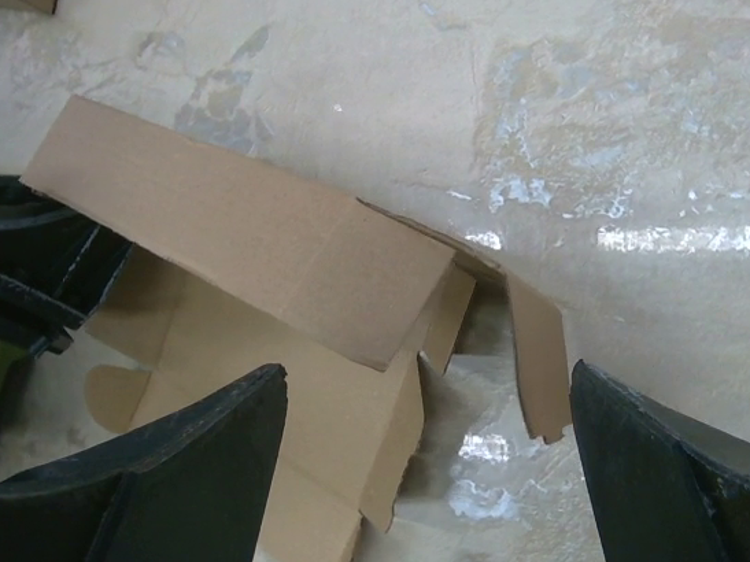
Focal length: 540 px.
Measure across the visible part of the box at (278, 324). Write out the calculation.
Real size ≈ 22.3 cm
Edge pixels: (44, 141), (419, 435)
Apparent size = sqrt((419 - 44)^2 + (435 - 141)^2) = 477 px
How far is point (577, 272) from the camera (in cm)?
23.8
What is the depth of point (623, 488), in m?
0.107
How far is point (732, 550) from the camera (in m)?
0.069
